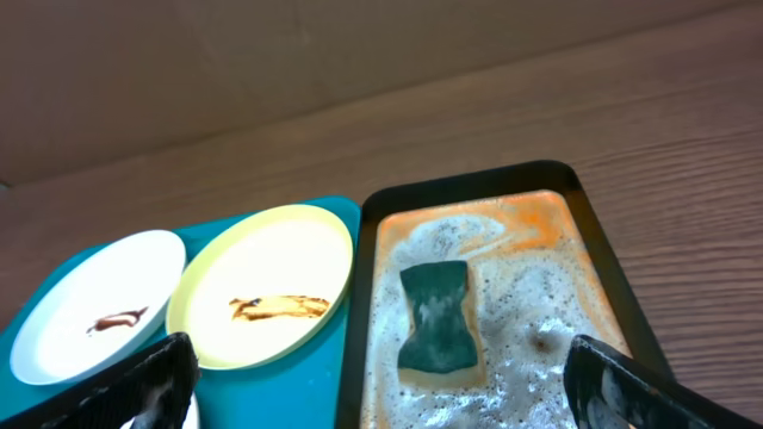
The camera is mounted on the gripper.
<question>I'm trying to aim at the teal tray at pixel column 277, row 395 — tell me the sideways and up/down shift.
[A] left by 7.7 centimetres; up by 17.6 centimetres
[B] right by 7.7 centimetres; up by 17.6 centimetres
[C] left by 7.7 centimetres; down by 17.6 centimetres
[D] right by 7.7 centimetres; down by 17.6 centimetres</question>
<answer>[C]</answer>
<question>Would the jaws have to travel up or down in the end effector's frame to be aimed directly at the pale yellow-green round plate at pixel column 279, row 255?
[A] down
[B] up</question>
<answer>[A]</answer>
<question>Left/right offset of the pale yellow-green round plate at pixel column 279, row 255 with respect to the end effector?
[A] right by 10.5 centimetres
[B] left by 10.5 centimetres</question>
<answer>[B]</answer>
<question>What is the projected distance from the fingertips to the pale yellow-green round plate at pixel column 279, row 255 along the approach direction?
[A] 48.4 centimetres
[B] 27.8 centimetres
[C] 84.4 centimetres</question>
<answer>[B]</answer>
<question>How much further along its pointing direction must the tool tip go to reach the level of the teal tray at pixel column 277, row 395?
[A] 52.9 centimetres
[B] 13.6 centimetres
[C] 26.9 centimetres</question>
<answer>[B]</answer>
